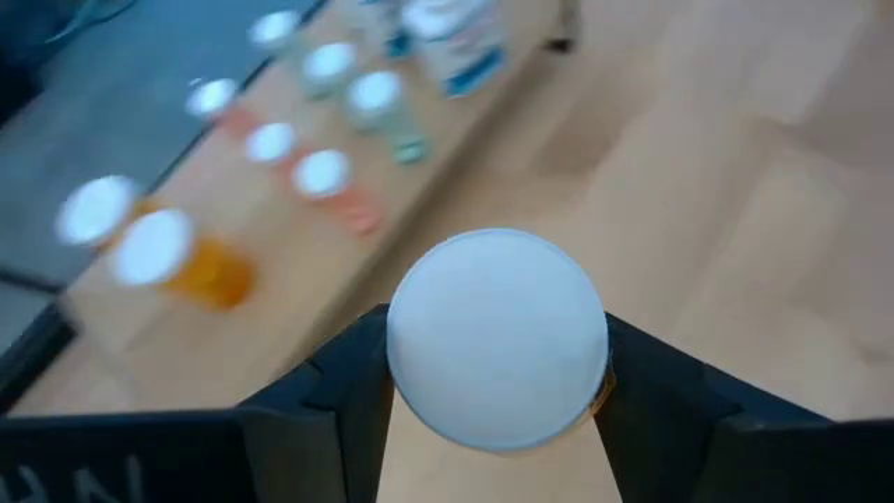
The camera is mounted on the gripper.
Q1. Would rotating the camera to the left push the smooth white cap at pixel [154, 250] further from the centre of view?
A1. no

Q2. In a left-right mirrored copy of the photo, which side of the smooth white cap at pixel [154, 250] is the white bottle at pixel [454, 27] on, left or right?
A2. left

